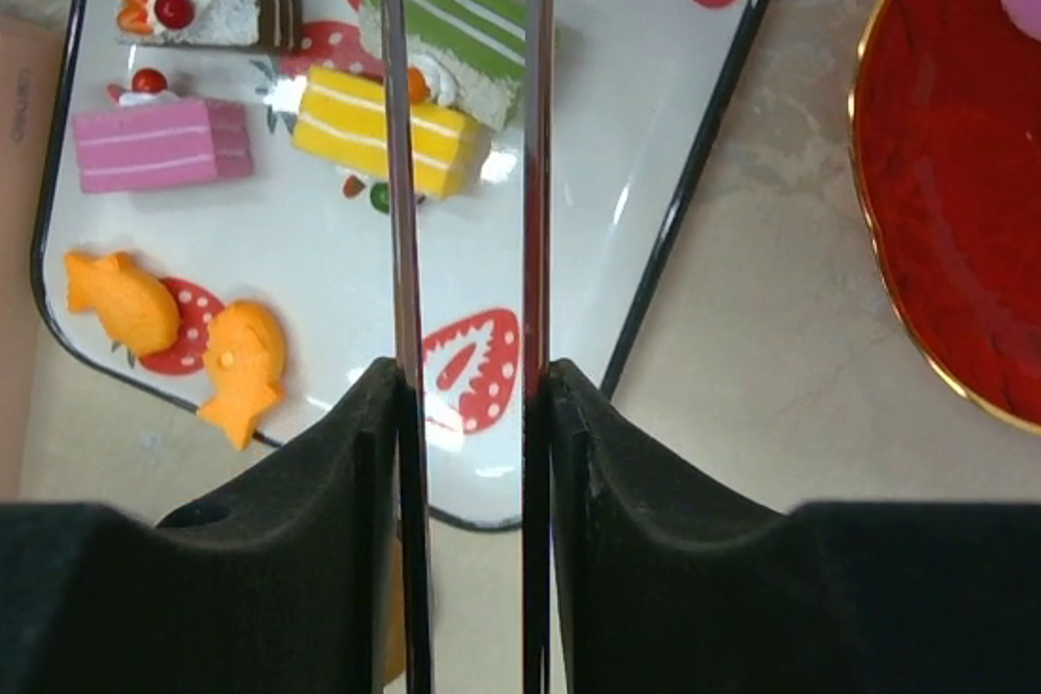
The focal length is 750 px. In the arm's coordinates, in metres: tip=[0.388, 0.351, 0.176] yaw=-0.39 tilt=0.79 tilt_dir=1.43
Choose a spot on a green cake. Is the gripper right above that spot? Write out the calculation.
Green cake: pixel (461, 21)
Spot straight below the gripper: (569, 283)
Offset right in the picture ≈ -0.033 m
Offset up in the picture ≈ 0.094 m
Picture right, in the arm's axes = (cos(yaw), sin(yaw)) = (cos(-0.39), sin(-0.39)) = (0.925, -0.380)
Picture up, in the arm's axes = (-sin(yaw), cos(yaw)) = (0.380, 0.925)
Move = offset right · picture right + offset up · picture up = -0.033 · (0.925, -0.380) + 0.094 · (0.380, 0.925) = (0.005, 0.099) m
Target = tip + move = (0.388, 0.351) + (0.005, 0.099) = (0.393, 0.450) m
Distance to move = √(0.005² + 0.099²) = 0.099 m
Lined up (within 0.02 m)? 0.099 ≥ 0.02, so no
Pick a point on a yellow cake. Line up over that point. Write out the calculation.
Yellow cake: pixel (341, 123)
Spot straight below the gripper: (569, 283)
Offset right in the picture ≈ -0.083 m
Offset up in the picture ≈ 0.062 m
Picture right, in the arm's axes = (cos(yaw), sin(yaw)) = (cos(-0.39), sin(-0.39)) = (0.925, -0.380)
Picture up, in the arm's axes = (-sin(yaw), cos(yaw)) = (0.380, 0.925)
Move = offset right · picture right + offset up · picture up = -0.083 · (0.925, -0.380) + 0.062 · (0.380, 0.925) = (-0.053, 0.089) m
Target = tip + move = (0.388, 0.351) + (-0.053, 0.089) = (0.335, 0.440) m
Distance to move = √((-0.053)² + 0.089²) = 0.104 m
Lined up to begin with (within 0.02 m)? 0.104 ≥ 0.02, so no
